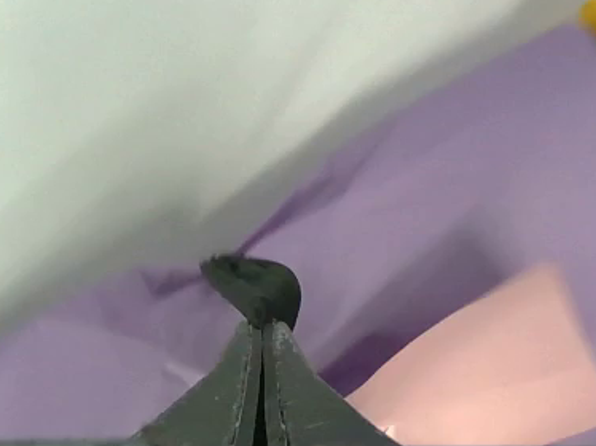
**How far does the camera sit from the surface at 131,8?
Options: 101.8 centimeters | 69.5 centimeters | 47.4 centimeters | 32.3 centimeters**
32.3 centimeters

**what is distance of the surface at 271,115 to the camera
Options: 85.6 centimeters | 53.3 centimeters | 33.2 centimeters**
33.2 centimeters

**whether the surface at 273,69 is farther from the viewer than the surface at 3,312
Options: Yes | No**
Yes

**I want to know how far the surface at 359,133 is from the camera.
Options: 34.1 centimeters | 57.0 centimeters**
34.1 centimeters

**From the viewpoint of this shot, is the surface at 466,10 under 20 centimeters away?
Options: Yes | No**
No

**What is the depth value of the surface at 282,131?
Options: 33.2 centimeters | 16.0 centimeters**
33.2 centimeters

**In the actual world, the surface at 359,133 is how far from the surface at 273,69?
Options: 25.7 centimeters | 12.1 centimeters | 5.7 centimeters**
5.7 centimeters

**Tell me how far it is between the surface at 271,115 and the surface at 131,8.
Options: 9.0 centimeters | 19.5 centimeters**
9.0 centimeters

